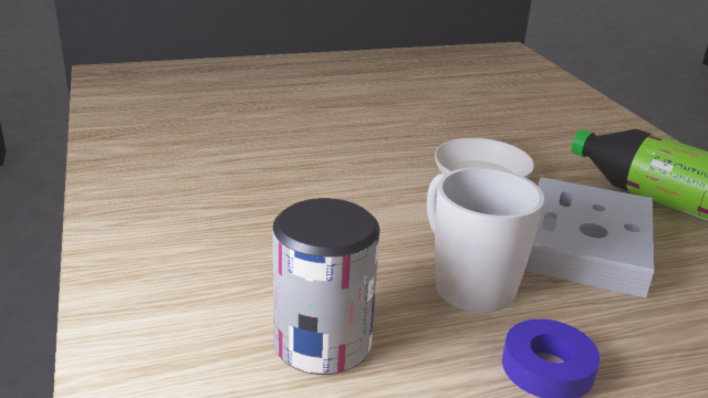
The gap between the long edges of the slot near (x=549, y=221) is 1 cm.
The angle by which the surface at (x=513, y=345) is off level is 1°.
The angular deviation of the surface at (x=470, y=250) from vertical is 4°.
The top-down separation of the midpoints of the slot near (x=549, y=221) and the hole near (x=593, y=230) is 4 cm.
